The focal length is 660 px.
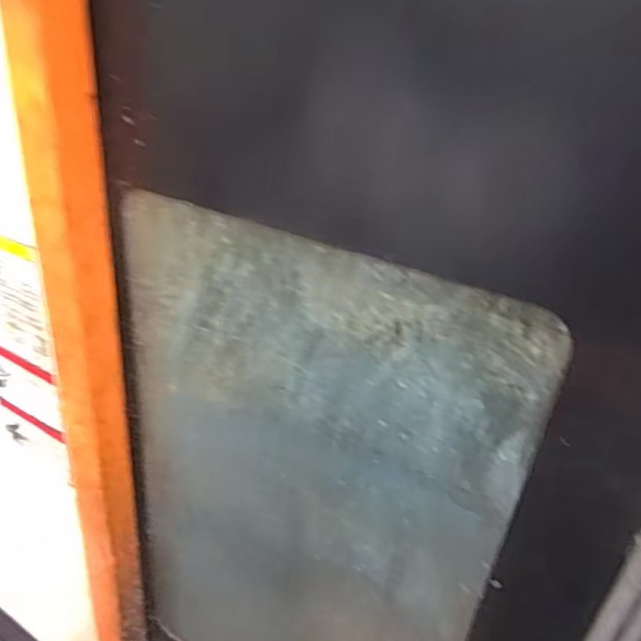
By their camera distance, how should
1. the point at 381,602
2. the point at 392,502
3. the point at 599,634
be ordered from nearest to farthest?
the point at 599,634 → the point at 392,502 → the point at 381,602

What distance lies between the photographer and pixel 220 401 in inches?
27.76

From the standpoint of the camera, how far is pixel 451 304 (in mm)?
525

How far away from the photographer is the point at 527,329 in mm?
502

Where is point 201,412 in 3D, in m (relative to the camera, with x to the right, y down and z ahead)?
(-0.135, 0.105, 0.731)

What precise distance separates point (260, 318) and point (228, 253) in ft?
0.225

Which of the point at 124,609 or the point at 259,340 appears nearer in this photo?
the point at 259,340

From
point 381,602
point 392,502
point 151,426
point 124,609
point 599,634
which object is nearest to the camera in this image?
point 599,634

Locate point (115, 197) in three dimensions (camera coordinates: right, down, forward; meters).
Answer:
(-0.210, -0.126, 0.664)

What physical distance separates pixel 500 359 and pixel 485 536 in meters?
0.173

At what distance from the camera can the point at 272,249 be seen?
23.41 inches

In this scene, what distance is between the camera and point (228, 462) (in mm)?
747

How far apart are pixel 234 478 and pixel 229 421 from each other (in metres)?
0.085

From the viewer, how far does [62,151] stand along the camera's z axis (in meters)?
0.592

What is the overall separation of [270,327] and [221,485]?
25.2cm

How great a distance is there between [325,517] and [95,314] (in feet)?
1.081

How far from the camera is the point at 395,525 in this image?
652 millimetres

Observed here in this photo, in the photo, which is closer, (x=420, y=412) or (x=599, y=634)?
(x=599, y=634)

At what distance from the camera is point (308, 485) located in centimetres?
68.9

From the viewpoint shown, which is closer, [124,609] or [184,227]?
[184,227]

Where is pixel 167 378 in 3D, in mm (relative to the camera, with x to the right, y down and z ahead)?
(-176, 66, 737)

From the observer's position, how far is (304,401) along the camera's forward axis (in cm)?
64.8

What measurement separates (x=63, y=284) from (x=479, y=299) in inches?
16.08
